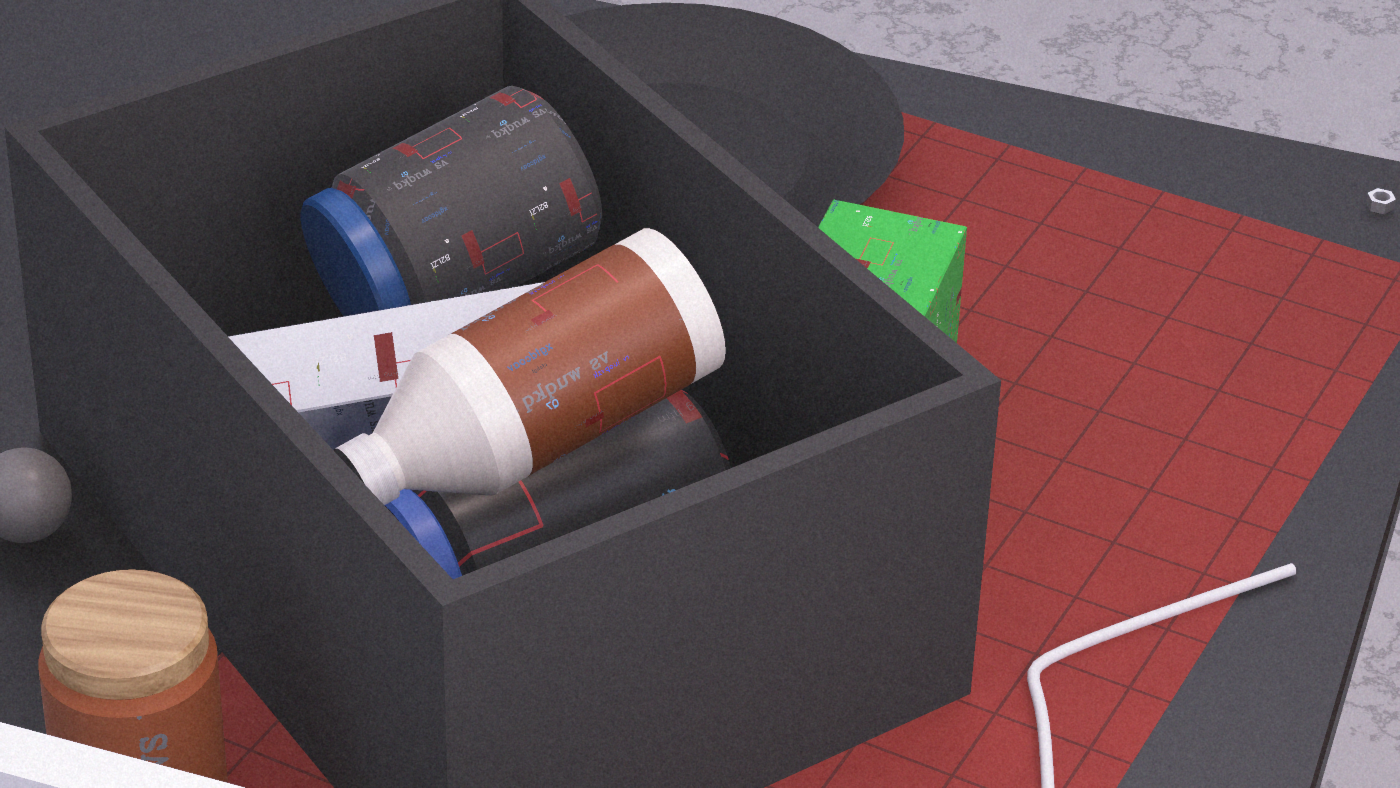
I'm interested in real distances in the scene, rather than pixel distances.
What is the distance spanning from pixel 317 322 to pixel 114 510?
0.144m

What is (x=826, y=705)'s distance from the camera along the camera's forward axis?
1.426m

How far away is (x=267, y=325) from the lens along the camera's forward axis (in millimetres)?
1642

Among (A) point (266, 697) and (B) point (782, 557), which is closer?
(B) point (782, 557)

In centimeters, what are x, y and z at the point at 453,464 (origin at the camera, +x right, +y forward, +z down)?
(-10.0, 138.5, 2.9)

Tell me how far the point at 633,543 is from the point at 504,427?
105 millimetres

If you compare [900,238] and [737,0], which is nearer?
[900,238]

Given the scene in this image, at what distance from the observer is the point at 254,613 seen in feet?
4.718

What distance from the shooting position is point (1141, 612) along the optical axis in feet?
5.009

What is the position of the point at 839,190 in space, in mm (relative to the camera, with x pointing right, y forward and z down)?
(72, 1761, -105)

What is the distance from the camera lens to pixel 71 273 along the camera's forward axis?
1495mm

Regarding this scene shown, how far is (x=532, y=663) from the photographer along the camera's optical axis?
1.306m

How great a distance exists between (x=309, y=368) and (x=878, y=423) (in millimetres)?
271

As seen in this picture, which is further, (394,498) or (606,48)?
(606,48)

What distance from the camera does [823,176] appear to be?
70.23 inches

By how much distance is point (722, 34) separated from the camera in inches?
73.90

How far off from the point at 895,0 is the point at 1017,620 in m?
2.096

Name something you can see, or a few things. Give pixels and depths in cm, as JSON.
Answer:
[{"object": "bottle", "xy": [544, 374], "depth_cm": 138.8}, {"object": "nut", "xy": [1380, 201], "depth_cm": 178.2}]
